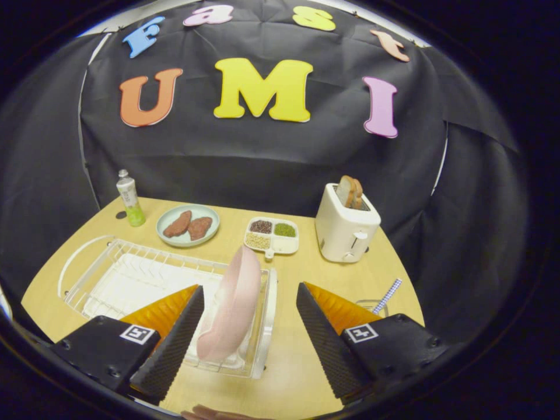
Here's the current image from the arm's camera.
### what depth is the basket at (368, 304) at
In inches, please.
14.5 inches.

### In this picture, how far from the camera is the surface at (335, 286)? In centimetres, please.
43.2 centimetres.

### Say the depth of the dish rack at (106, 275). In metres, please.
0.283 metres.

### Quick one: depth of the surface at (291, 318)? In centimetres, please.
33.8 centimetres.

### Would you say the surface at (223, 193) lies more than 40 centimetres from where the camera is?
Yes.

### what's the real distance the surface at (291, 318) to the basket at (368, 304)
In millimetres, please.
200 millimetres.

